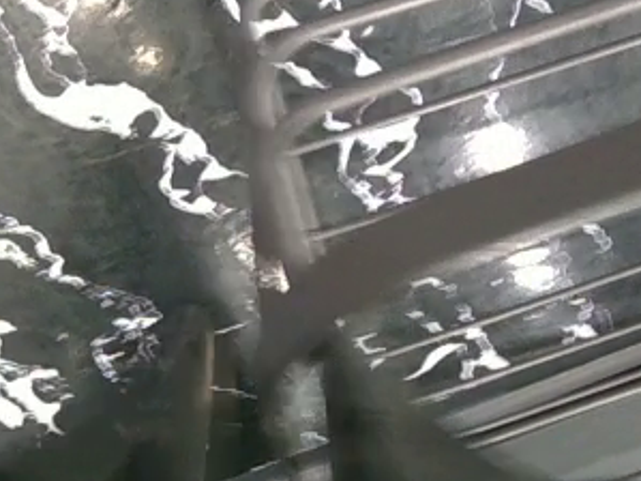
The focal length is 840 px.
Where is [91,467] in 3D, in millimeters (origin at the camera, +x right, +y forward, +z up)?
(-21, 77, -21)

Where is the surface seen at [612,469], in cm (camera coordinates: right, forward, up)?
(13.0, 38.3, -10.2)

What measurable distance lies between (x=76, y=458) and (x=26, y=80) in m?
0.146

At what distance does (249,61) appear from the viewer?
8.36 inches

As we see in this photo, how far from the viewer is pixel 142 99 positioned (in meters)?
0.214

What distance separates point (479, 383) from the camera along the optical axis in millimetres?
328

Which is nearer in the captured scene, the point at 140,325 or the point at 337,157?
the point at 337,157

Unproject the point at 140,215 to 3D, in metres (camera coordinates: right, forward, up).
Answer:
(-0.052, 0.238, 0.007)

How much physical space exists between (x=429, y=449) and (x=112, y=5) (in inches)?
5.77

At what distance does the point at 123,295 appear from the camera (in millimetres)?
258

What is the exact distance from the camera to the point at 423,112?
23.5cm

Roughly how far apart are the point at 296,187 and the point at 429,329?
0.086 m

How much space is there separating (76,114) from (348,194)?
0.082m

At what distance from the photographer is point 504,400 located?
34.0 cm

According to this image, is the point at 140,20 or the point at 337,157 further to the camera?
the point at 337,157

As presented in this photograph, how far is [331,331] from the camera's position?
13.1cm

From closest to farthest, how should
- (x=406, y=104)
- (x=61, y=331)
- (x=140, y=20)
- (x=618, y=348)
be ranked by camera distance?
(x=140, y=20) → (x=406, y=104) → (x=61, y=331) → (x=618, y=348)

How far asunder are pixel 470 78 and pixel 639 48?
4.9 cm

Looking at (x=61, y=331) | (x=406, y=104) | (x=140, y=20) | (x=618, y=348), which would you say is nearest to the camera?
(x=140, y=20)

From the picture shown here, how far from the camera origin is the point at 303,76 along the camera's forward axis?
0.718 ft

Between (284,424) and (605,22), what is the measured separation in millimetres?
182

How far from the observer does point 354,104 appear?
22.9cm

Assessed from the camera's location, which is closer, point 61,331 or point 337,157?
point 337,157
